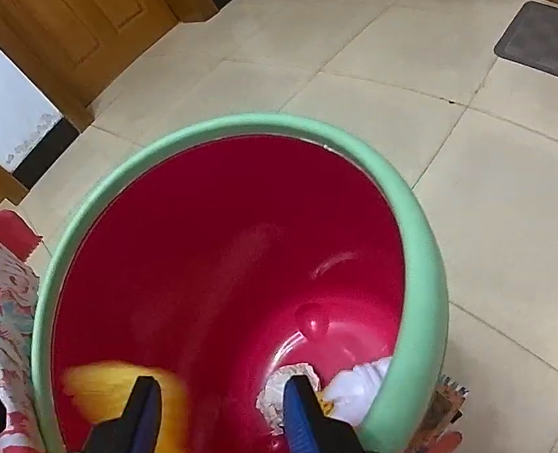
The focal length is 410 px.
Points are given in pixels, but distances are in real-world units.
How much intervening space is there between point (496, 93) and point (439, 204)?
413 mm

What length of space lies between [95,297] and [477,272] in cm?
64.4

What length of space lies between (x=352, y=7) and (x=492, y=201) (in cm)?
108.5

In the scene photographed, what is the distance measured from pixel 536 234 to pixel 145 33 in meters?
2.052

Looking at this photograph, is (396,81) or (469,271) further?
(396,81)

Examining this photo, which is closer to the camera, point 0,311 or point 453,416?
point 0,311

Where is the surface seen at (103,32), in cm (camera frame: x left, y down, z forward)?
(85.0, -103.4, 178.7)

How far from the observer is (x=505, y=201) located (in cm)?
73.6

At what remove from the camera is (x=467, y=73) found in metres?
0.995

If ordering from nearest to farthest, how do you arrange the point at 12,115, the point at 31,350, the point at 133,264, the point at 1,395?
the point at 1,395
the point at 31,350
the point at 133,264
the point at 12,115

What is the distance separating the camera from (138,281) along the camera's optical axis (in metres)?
0.290

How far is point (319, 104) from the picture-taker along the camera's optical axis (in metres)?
1.128

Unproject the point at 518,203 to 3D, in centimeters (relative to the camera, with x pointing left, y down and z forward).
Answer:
(-48.7, -6.3, 72.3)

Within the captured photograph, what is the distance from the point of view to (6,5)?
1.347 metres

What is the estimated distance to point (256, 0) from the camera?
6.040 feet

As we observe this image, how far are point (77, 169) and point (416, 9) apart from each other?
1.454 metres

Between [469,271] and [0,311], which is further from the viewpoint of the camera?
[469,271]

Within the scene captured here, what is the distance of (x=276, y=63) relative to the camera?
4.487 ft

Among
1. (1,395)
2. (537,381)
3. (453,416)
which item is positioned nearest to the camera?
(1,395)

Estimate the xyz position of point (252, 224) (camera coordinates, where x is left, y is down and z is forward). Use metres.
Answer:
(0.020, -0.001, 0.300)

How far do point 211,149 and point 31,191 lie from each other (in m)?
1.699

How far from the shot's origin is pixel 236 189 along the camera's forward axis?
0.274 m

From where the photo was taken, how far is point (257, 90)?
4.258 ft
